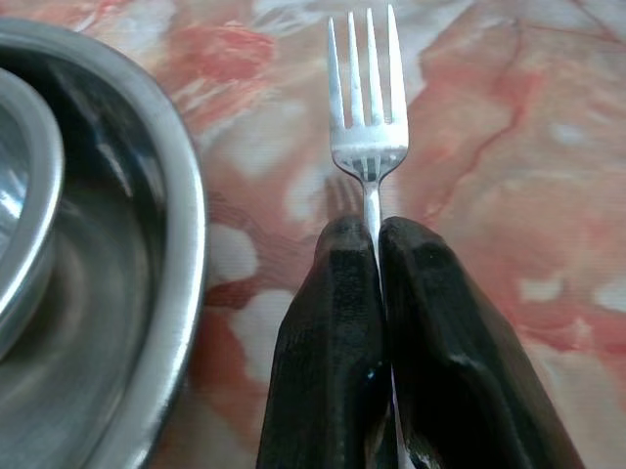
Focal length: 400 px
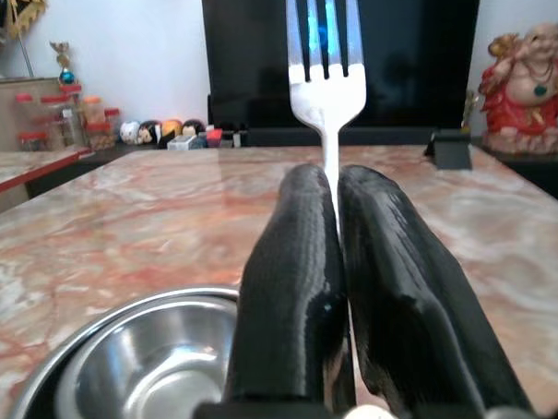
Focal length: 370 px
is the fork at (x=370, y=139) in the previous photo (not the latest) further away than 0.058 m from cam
yes
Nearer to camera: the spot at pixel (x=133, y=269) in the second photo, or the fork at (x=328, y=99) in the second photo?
Comparing how far the spot at pixel (x=133, y=269) in the second photo and the fork at (x=328, y=99) in the second photo are from the camera, the nearer is the fork at (x=328, y=99) in the second photo.
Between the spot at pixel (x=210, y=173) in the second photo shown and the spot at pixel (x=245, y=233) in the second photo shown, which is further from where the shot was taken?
Ranking the spot at pixel (x=245, y=233) in the second photo shown and the spot at pixel (x=210, y=173) in the second photo shown by depth, the farther comes out as the spot at pixel (x=210, y=173) in the second photo shown.
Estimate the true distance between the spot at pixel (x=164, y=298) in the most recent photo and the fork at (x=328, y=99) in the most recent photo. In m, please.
The direct distance between the spot at pixel (x=164, y=298) in the most recent photo and the fork at (x=328, y=99) in the most recent photo works out to 0.222 m.
